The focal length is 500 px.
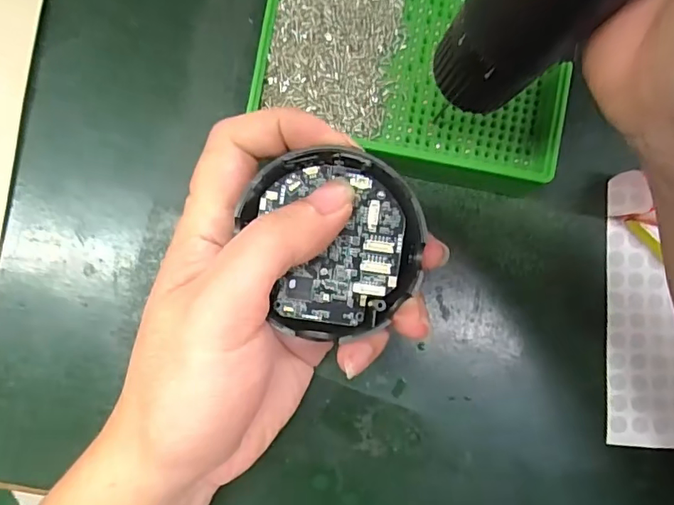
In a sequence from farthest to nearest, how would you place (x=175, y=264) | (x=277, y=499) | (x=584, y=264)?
(x=584, y=264) → (x=277, y=499) → (x=175, y=264)

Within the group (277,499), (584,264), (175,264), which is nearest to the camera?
(175,264)

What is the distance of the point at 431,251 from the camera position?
199mm

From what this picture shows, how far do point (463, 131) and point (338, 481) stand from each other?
17.3cm

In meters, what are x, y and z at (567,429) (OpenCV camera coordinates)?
(0.112, 0.086, 0.244)

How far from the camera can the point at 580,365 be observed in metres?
0.249

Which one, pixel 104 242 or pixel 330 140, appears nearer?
pixel 330 140

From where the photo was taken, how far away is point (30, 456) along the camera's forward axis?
8.94 inches

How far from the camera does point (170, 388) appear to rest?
0.157 meters

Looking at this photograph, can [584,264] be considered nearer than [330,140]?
No

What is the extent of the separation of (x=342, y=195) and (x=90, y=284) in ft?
0.437

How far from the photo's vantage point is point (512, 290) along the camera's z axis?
247mm

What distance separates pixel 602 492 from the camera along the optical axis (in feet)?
0.791

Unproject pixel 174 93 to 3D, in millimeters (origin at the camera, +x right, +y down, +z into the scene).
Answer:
(-78, -76, 242)

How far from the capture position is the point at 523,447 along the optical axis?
241 mm

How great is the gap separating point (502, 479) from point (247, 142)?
7.64 inches

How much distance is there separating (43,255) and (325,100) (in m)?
0.150

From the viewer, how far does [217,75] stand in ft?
0.809

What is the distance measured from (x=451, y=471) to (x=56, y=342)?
198 millimetres

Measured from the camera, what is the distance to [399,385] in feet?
0.782

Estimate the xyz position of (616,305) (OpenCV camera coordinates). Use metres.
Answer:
(0.135, 0.026, 0.247)
